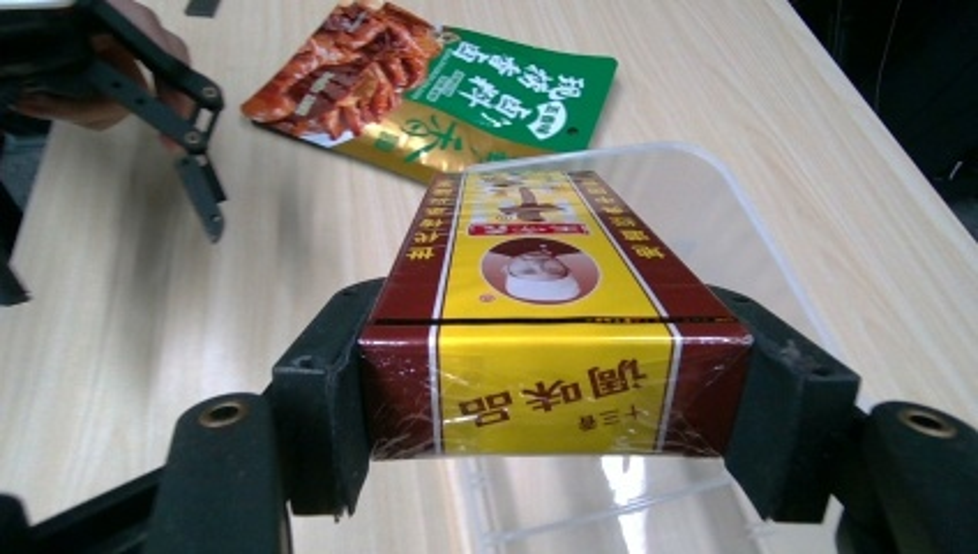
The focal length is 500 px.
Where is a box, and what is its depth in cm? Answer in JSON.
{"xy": [552, 342], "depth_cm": 7.2}
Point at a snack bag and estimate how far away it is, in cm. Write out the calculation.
Location: (430, 98)
Endpoints: (287, 62), (589, 138)
Size in the image = √((589 - 287)² + (138 - 62)²) = 311 px
True size ≈ 22.6 cm
Distance from the camera = focal length · true size / size in the image = 500 · 22.6 / 311 = 36.3 cm
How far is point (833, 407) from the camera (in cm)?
6.5
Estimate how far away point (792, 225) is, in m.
0.336
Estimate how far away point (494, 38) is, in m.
0.397
